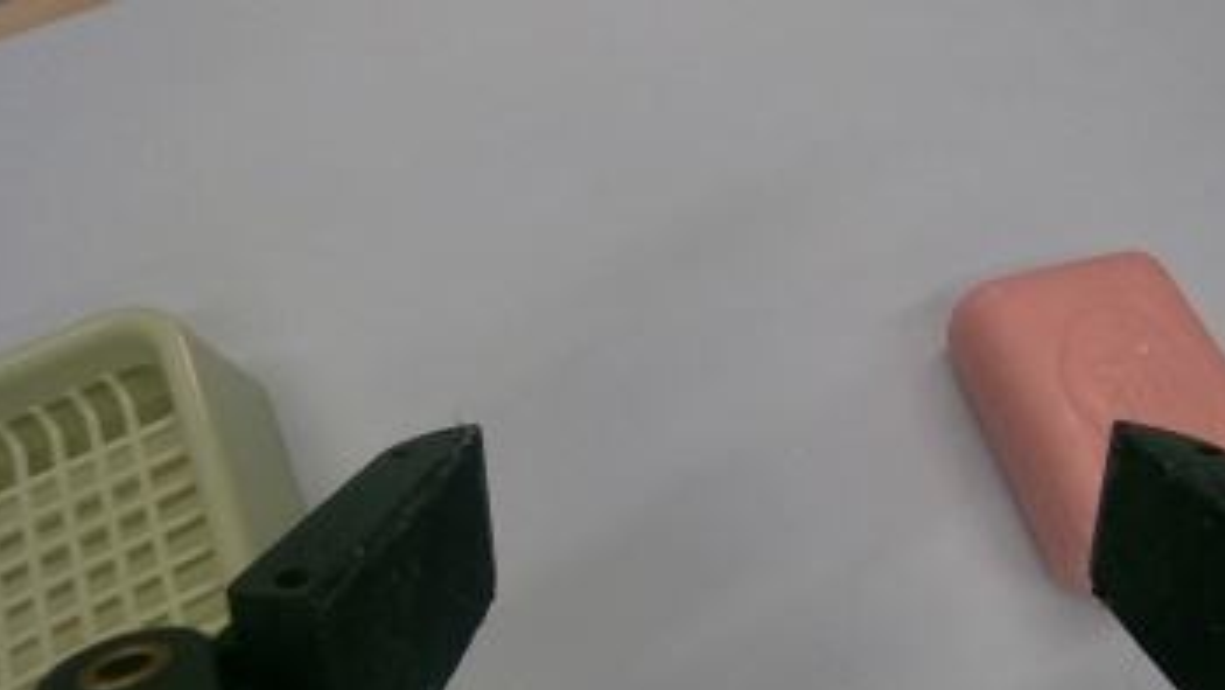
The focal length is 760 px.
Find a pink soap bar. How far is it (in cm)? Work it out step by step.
Location: (1086, 352)
Endpoints: (1000, 456), (1219, 354)
Size in the image = √((1219 - 1000)² + (456 - 354)²) = 242 px
Actual size ≈ 5.4 cm
Distance = focal length · actual size / size in the image = 760 · 5.4 / 242 = 17.0 cm
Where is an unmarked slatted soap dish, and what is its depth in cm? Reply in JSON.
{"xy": [134, 481], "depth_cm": 18.3}
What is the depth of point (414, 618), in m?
0.077
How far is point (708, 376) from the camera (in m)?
0.207
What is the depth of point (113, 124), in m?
0.264
